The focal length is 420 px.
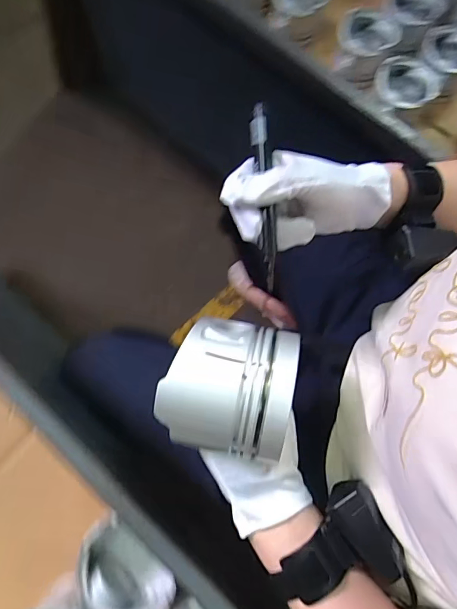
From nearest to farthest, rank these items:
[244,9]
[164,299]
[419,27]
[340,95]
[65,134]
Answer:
[340,95], [419,27], [244,9], [65,134], [164,299]

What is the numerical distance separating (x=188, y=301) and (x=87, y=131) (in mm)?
661

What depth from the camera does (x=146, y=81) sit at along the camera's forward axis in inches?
36.26

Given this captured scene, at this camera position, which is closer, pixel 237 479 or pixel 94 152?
pixel 237 479

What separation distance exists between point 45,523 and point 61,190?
3.256 feet

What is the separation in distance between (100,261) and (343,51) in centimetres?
99.9

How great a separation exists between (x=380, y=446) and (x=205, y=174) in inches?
40.92

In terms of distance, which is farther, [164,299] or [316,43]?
[164,299]

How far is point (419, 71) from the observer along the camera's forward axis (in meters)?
0.742

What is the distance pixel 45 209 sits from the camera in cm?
129.7

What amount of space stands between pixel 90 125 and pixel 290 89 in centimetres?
71.6

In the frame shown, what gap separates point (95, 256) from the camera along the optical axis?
4.677ft

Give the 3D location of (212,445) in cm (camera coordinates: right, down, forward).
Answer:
(-1.2, 10.5, 31.9)

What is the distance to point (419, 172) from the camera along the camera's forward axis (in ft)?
1.135

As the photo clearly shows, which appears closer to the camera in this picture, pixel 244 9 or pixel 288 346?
pixel 288 346

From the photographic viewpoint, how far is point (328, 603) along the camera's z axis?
31.7 cm

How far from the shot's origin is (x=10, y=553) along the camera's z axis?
530 mm

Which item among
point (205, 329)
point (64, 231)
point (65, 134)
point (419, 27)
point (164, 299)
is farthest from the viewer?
point (164, 299)

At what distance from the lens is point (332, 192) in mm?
305

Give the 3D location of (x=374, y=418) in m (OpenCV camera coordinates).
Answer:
(0.110, 0.085, 0.320)

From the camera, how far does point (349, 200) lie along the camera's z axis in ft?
1.043

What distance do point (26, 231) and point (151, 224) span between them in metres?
0.397

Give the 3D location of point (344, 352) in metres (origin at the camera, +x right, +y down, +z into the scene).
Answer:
(0.128, 0.052, 0.466)
